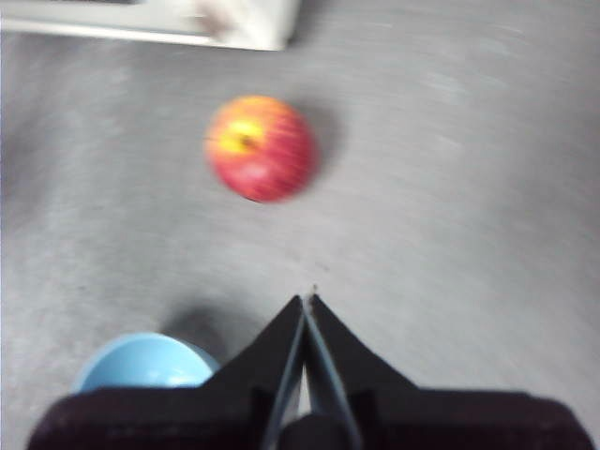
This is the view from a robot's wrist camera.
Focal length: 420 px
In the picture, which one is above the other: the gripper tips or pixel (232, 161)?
pixel (232, 161)
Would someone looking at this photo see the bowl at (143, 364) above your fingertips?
no
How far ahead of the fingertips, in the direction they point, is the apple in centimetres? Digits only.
16.6
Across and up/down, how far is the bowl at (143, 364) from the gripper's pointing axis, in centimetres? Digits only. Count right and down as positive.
-12.3, 14.3
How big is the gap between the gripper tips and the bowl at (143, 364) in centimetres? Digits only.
23.9
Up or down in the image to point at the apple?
up
